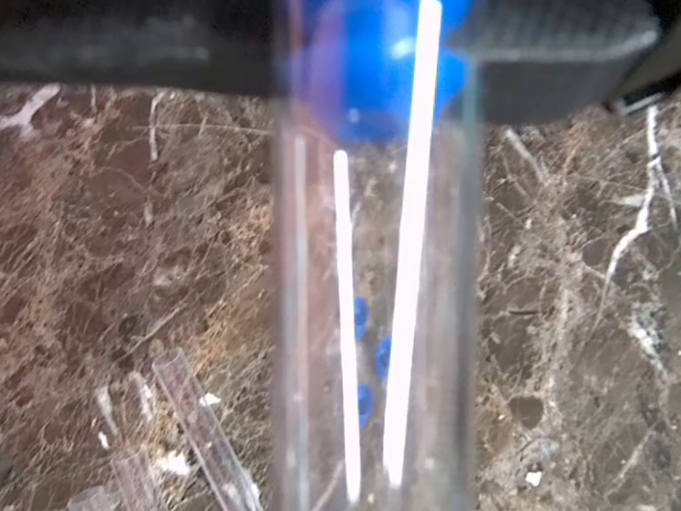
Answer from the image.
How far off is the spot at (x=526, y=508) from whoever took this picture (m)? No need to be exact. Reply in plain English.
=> Looking through the camera, the spot at (x=526, y=508) is about 0.30 meters away.
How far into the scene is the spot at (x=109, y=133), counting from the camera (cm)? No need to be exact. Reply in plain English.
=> The depth of the spot at (x=109, y=133) is 38 centimeters.
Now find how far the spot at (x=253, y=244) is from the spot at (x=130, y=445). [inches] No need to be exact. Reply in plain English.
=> The spot at (x=130, y=445) and the spot at (x=253, y=244) sit about 4 inches from each other.
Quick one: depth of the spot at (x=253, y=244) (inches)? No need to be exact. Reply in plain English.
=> The spot at (x=253, y=244) appears at a camera distance of 14 inches.
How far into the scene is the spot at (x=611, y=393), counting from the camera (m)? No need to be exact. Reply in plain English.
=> The range from the camera to the spot at (x=611, y=393) is 0.33 meters.
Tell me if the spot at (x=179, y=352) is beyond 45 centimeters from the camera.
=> No.
